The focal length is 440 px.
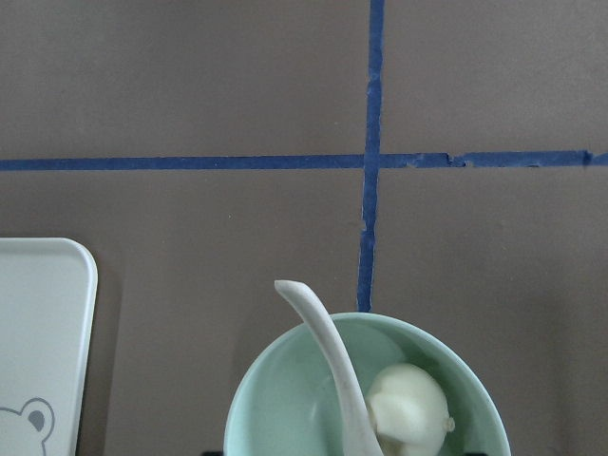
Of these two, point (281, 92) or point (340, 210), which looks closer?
point (340, 210)

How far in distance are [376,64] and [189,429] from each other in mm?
279

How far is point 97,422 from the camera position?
0.308 meters

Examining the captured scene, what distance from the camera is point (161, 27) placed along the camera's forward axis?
1.189 feet

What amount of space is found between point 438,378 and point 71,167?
1.037 ft

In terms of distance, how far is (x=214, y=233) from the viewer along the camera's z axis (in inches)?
12.34

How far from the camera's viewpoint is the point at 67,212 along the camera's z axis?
350 millimetres

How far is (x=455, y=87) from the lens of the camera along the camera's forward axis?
289mm

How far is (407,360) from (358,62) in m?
0.203

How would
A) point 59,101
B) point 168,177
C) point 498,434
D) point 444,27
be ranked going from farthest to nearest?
point 59,101, point 168,177, point 444,27, point 498,434

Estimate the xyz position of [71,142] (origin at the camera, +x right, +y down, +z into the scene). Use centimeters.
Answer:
(-19.3, -7.0, 36.3)

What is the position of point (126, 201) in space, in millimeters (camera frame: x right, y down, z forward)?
(-137, -19, 337)

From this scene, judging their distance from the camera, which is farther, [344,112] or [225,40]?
[225,40]

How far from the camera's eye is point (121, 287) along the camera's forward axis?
324 mm

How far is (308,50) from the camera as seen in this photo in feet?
1.058

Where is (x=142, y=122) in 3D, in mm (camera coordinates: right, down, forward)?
(-129, -83, 348)

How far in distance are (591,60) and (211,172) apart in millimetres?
260

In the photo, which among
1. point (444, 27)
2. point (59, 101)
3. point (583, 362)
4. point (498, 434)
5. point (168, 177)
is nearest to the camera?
point (498, 434)

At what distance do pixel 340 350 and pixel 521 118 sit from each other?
182 millimetres

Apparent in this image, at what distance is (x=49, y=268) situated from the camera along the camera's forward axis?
1.119 feet

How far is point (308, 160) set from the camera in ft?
1.002

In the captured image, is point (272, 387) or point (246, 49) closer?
point (272, 387)

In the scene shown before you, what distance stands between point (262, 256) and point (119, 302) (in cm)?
11.5
